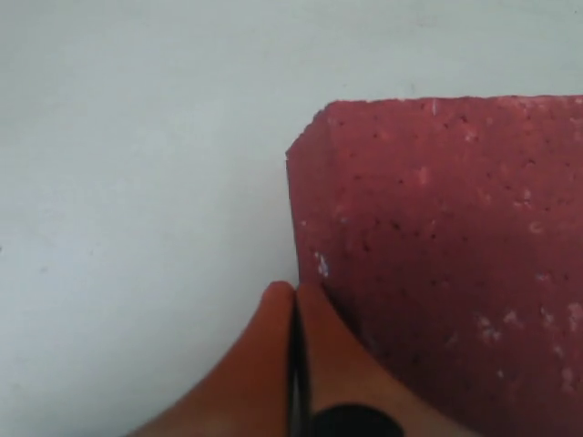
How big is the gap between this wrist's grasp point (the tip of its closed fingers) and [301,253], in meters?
0.024

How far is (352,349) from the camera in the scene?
0.271 feet

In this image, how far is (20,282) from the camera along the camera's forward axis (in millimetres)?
127

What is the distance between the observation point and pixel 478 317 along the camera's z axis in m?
0.102

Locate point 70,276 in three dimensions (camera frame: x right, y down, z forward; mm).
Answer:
(-63, 23, 131)

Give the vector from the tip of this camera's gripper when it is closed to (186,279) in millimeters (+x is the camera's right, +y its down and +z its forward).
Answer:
(-34, -7, 19)

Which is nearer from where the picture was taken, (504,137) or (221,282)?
(504,137)

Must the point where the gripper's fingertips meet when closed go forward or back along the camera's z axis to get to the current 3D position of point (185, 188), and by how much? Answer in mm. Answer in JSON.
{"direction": "forward", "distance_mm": 24}

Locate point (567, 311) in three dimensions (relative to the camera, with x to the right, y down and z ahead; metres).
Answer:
(0.064, 0.026, 0.105)

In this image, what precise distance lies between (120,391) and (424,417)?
0.098 meters

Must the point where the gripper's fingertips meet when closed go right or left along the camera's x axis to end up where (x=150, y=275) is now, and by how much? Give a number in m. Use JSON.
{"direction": "left", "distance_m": 0.044}

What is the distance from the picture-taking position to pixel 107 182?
0.453ft

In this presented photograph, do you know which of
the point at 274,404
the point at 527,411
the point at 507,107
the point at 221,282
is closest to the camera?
the point at 274,404

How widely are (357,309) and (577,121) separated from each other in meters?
0.080

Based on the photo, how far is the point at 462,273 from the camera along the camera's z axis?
0.105m

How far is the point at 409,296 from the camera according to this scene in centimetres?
10.3

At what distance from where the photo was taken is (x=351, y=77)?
16.7 centimetres

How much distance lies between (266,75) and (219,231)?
0.058 meters

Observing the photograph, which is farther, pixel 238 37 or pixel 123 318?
pixel 238 37

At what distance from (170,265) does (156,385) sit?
34 mm

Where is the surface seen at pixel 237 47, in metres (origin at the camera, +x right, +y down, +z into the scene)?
(-0.018, -0.053, 0.158)

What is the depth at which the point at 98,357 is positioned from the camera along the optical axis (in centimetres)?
12.9

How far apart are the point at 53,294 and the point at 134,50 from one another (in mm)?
80

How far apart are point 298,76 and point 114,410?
0.121 metres

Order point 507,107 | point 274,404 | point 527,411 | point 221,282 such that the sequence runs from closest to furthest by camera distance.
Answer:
point 274,404, point 527,411, point 507,107, point 221,282

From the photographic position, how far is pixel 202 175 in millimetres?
146

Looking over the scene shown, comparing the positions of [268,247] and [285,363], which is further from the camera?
[268,247]
